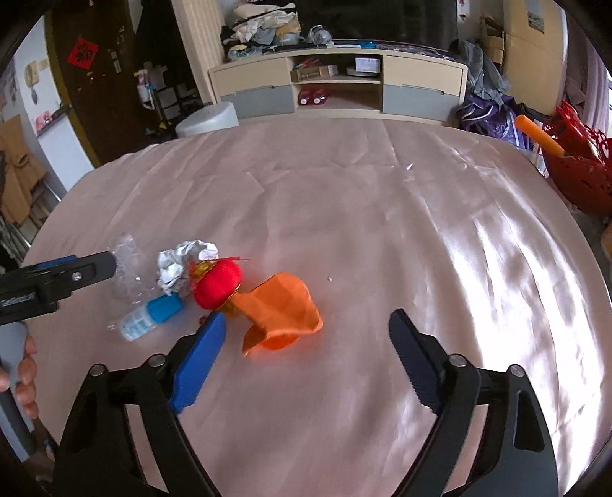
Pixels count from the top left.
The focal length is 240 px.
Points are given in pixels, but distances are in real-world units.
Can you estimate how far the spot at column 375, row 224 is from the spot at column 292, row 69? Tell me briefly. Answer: Straight line: 134.0 cm.
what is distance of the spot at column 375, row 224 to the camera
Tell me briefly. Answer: Close to 18.1 cm.
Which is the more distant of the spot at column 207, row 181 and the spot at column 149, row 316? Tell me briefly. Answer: The spot at column 207, row 181 is deeper.
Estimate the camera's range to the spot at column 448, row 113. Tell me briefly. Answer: The spot at column 448, row 113 sits about 99.6 cm away.
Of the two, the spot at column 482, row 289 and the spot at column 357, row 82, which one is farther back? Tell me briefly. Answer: The spot at column 357, row 82, by depth.
